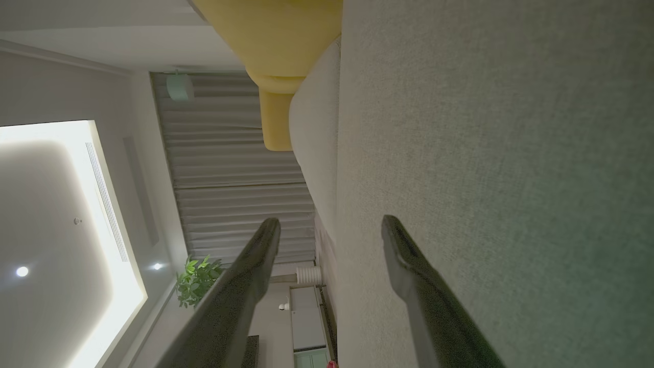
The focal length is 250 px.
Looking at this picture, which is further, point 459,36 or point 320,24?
point 320,24

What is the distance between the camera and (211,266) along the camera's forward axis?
135.87 inches

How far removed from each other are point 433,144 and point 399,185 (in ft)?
0.154

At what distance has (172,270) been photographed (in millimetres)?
4020

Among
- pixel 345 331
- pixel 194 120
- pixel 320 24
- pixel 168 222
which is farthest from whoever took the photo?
pixel 168 222

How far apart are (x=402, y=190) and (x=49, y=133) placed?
10.269 feet

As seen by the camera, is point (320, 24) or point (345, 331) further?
point (320, 24)

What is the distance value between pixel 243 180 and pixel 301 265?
1.742m

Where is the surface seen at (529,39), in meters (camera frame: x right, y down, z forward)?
(0.078, -0.064, 0.093)

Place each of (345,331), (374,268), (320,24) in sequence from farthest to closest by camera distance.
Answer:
1. (320,24)
2. (345,331)
3. (374,268)

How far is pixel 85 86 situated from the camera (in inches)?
96.16

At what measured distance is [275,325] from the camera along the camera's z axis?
3.112 meters

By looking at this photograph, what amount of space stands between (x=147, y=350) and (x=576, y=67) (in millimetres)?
3907

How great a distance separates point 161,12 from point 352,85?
1.838m

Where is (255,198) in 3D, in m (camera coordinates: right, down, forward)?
(-1.136, -0.095, 3.991)

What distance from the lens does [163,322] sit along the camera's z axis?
3184 millimetres

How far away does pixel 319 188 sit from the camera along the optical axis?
0.767 meters

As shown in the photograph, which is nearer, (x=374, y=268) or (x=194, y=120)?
(x=374, y=268)

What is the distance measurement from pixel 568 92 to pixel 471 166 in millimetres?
49

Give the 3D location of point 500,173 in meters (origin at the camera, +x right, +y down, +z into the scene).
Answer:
(0.078, -0.014, 0.112)

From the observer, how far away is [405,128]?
18.0 cm

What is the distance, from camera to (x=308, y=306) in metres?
2.981

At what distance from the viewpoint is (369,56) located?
23.9 centimetres
